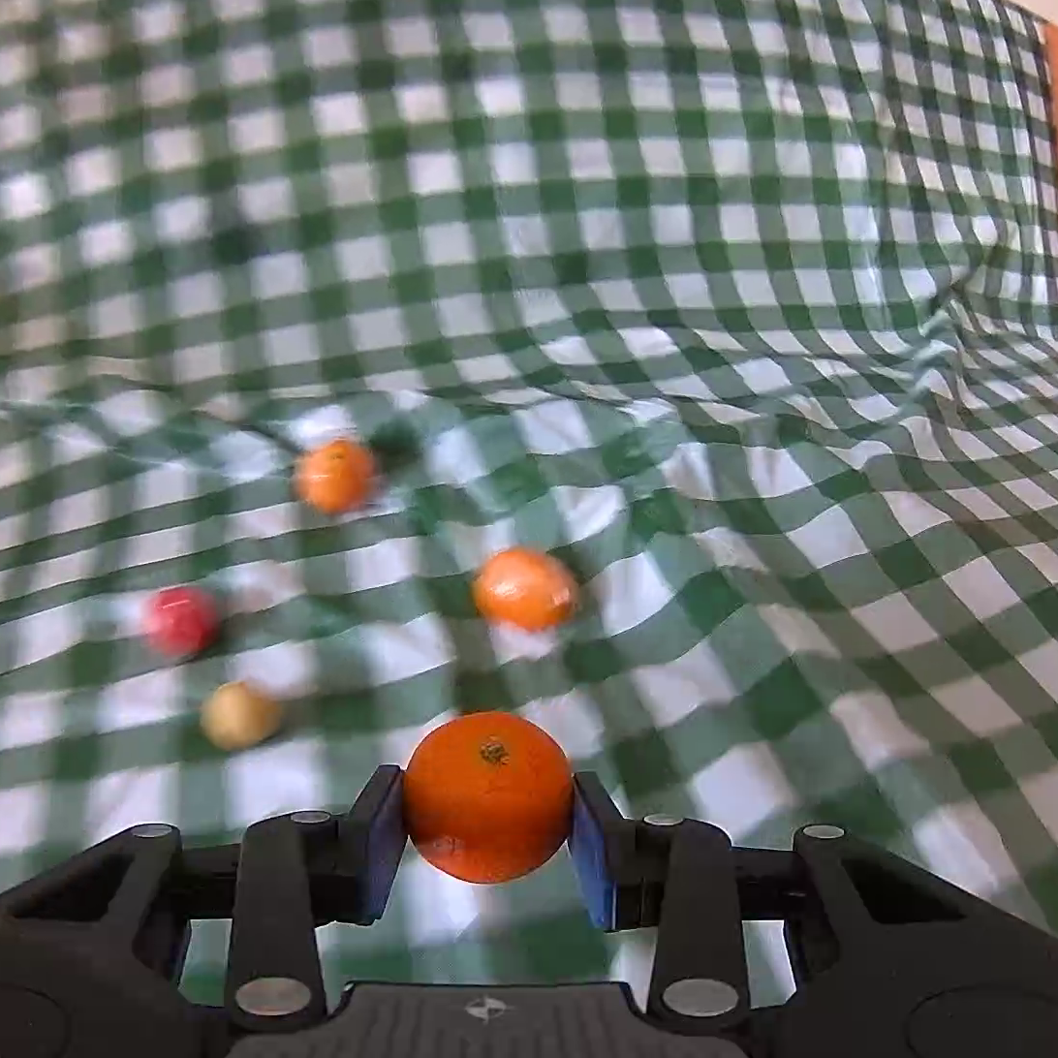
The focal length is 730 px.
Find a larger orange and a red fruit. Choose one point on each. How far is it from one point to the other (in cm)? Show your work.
Larger orange: pixel (486, 787), depth ≈ 12.1 cm
Red fruit: pixel (180, 616), depth ≈ 28.6 cm
Difference across the image ≈ 13.3 cm
Depth difference = 28.6 − 12.1 = 16.5 cm
Total distance = √(difference across the image² + depth difference²) = √(13.3² + 16.5²) = 21.2 cm
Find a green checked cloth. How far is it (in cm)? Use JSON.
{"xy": [680, 284], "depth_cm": 49.0}
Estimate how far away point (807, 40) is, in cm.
41.9
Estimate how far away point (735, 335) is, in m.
0.48
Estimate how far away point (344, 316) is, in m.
0.45
